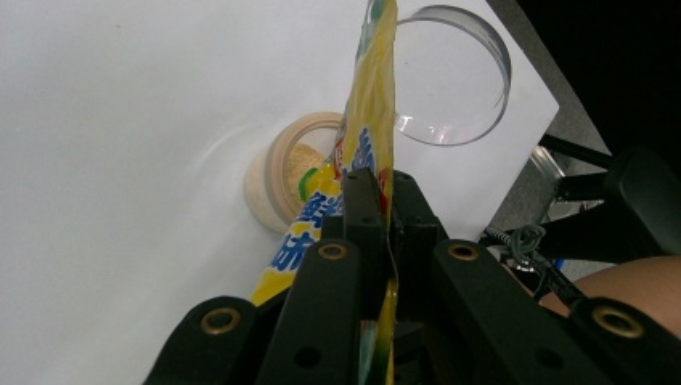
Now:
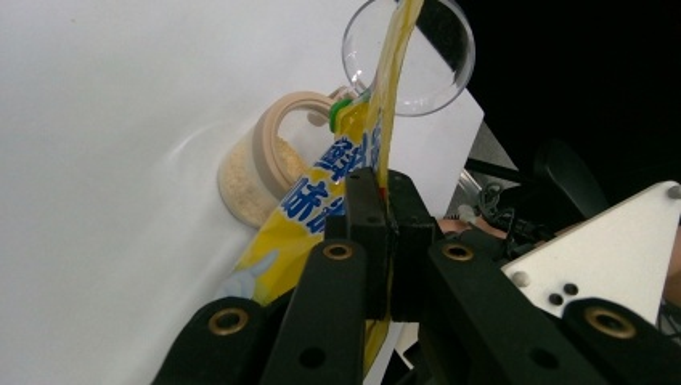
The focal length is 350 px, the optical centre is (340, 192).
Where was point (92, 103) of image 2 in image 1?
[132, 108]
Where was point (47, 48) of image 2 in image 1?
[95, 56]
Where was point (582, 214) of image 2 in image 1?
[659, 245]
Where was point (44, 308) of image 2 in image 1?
[89, 293]
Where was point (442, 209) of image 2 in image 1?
[486, 217]
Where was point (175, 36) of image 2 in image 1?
[213, 34]
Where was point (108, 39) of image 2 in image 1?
[149, 42]
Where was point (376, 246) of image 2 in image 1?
on the gripper
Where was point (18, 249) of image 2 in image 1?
[69, 241]
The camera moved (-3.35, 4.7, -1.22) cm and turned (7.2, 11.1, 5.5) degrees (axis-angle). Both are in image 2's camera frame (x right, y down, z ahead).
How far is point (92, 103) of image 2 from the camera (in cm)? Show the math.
In image 1: (132, 108)
Lens distortion: small
With the camera's turn undone = (132, 108) rotated by (-7.2, -11.1, -5.5) degrees = (26, 171)
Parallax in y = 171 - 103 = 68 px
Pixels from centre = 171 - 192 = -21 px
Depth = (focal length · move down - pixels from centre · move ahead) / parallax = (350 · 4.7 - (-21) · (-1.22)) / 68 = (1645 - 25.62) / 68 = 1619.38 / 68 = 23.8 cm
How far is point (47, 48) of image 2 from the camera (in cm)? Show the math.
In image 1: (95, 56)
Lens distortion: small
With the camera's turn undone = (95, 56) rotated by (-7.2, -11.1, -5.5) degrees = (-22, 116)
Parallax in x = -22 - 47 = -69 px
Pixels from centre = -22 - 340 = -362 px
Depth = (focal length · move right - pixels from centre · move ahead) / parallax = (350 · (-3.35) - (-362) · (-1.22)) / (-69) = (-1172.5 - 441.64) / (-69) = -1614.14 / (-69) = 23.4 cm
